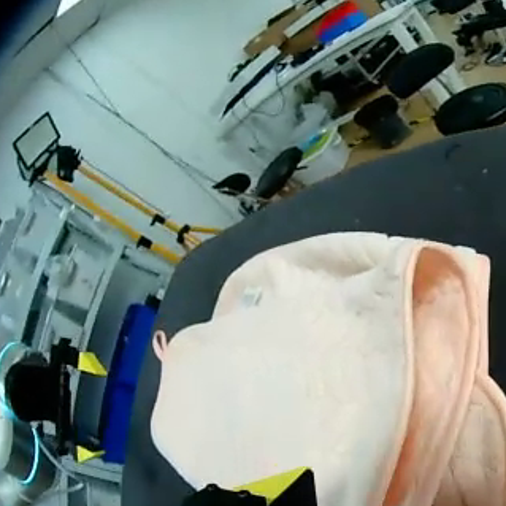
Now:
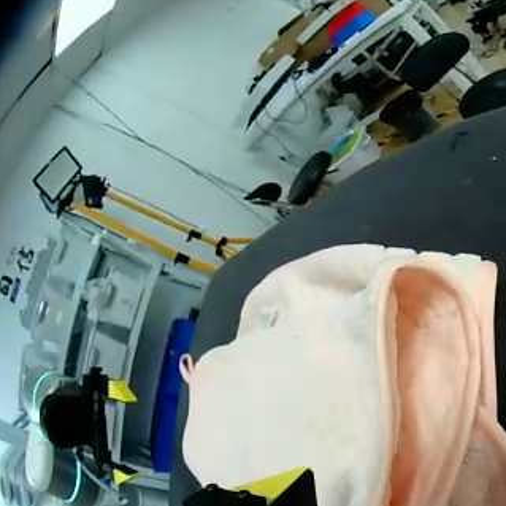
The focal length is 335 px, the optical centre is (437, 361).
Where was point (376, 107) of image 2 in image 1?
[351, 108]
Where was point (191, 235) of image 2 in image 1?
[155, 219]
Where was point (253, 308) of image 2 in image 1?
[233, 289]
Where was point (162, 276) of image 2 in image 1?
[123, 259]
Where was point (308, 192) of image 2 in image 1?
[276, 187]
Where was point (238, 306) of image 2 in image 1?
[216, 287]
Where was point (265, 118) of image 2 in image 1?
[242, 107]
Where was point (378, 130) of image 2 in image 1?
[349, 132]
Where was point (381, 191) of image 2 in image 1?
[372, 188]
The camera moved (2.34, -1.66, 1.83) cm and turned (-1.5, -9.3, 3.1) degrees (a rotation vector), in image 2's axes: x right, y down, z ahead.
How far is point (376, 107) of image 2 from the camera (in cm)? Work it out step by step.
Same point in image 1: (351, 108)
Lens distortion: too large to triangulate
Depth by eye ~ 215.6 cm
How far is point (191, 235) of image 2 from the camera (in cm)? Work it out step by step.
Same point in image 1: (155, 219)
Lens distortion: too large to triangulate
Depth by eye ~ 160.5 cm
